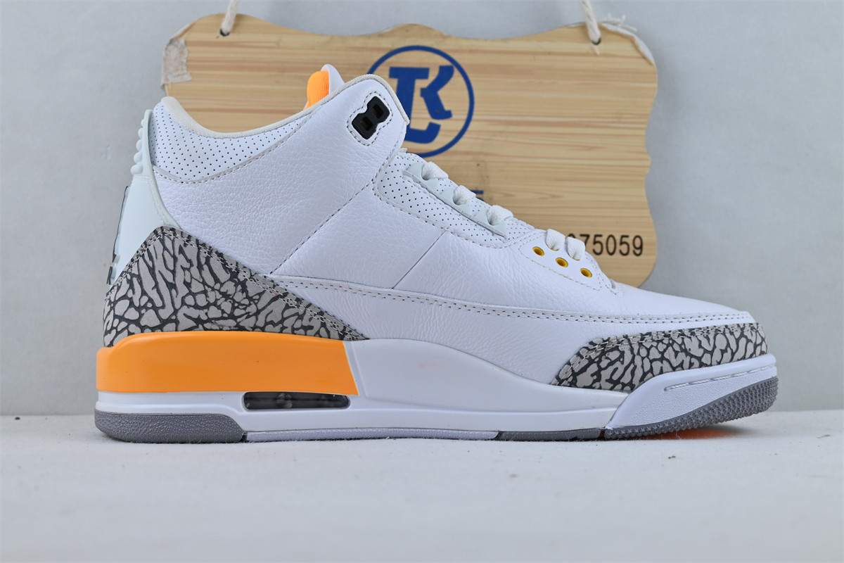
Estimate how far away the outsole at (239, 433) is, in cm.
44.7
